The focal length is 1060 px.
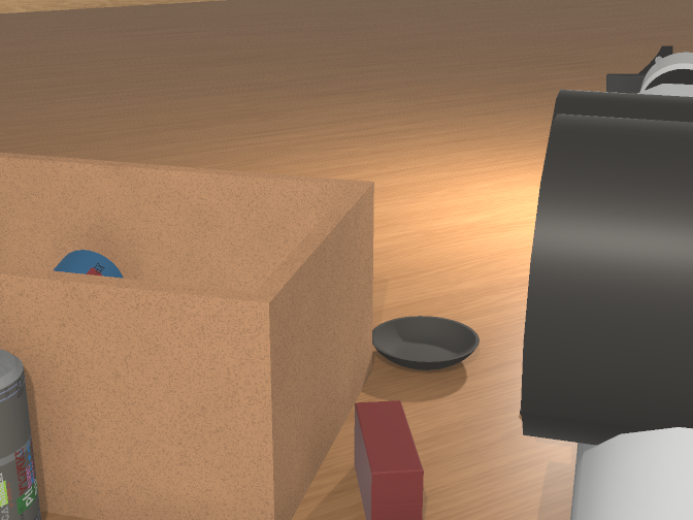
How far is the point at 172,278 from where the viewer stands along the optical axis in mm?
912

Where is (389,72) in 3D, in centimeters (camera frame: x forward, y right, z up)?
(221.3, 9.0, 39.3)

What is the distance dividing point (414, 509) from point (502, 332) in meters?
0.34

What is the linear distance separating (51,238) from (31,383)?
27.7 centimetres

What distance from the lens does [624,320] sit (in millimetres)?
299

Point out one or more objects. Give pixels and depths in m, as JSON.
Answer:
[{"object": "bowl", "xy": [425, 342], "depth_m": 0.955}, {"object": "block", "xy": [387, 462], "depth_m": 0.673}]

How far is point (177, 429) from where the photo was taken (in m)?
0.66

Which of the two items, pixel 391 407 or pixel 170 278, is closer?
pixel 391 407

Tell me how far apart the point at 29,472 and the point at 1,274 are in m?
0.12

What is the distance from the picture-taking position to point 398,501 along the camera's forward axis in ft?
2.20

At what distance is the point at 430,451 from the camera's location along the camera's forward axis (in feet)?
2.58

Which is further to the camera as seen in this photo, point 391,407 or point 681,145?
point 391,407

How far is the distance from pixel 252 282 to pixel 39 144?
33.95 inches

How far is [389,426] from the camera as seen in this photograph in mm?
716

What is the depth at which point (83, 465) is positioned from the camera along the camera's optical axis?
690 mm

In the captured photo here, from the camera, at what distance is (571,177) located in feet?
1.02

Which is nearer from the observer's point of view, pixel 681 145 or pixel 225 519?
pixel 681 145

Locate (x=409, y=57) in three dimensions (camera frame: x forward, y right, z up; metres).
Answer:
(2.392, 0.144, 0.460)
